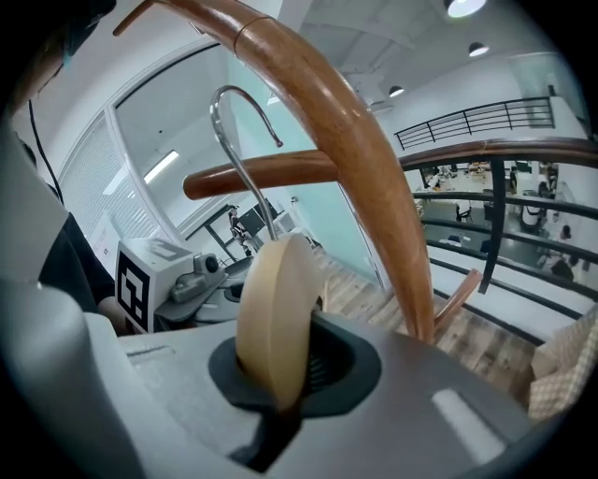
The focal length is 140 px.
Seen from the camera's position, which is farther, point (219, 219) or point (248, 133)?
point (219, 219)

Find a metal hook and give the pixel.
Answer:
(220, 133)

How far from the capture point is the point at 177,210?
2817mm

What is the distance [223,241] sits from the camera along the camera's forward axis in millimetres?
3652

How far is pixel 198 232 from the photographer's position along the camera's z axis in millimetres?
3317

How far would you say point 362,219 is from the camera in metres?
0.077

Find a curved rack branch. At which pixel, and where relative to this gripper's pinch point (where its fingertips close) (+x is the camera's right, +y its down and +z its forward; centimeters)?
[351, 149], offset (3.1, -9.4, -5.1)

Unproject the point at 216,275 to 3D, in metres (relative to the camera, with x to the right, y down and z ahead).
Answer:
(-0.096, 0.042, 0.146)

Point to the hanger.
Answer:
[273, 314]

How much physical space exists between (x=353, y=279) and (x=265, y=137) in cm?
175.8

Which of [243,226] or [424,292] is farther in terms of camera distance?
[243,226]

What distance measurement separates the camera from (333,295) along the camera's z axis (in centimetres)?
150.5

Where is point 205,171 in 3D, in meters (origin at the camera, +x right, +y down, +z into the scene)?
(-0.055, -0.039, 0.069)

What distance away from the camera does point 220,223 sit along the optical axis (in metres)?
3.507

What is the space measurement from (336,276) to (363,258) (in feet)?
1.987

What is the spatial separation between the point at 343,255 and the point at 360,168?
1585 millimetres

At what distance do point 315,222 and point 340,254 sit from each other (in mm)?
470

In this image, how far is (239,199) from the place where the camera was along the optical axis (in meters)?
3.413

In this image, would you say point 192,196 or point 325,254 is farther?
point 325,254

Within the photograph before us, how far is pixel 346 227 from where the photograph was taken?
43.85 inches
